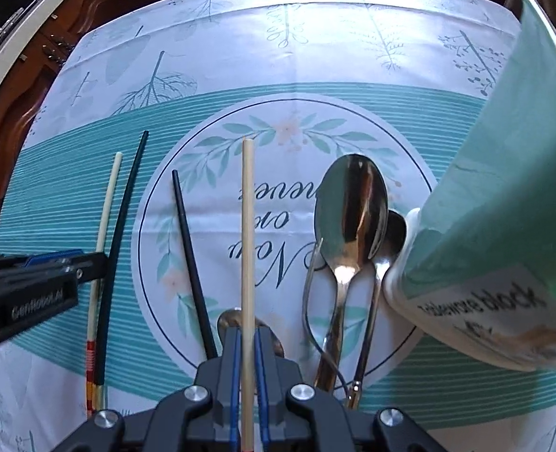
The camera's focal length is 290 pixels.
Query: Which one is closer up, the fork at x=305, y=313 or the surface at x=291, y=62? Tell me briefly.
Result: The closer one is the fork at x=305, y=313.
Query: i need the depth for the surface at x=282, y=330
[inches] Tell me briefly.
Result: Close to 6.1 inches.
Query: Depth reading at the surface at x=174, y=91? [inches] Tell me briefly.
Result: Estimated at 8.9 inches.
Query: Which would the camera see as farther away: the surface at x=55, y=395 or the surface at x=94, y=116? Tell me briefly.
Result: That would be the surface at x=94, y=116.
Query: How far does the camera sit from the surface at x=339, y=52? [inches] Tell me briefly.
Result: Maybe 8.2 inches.
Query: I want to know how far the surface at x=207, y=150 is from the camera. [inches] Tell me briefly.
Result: About 7.8 inches.
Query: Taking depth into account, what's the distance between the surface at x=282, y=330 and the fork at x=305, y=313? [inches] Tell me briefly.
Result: It's about 0.6 inches.
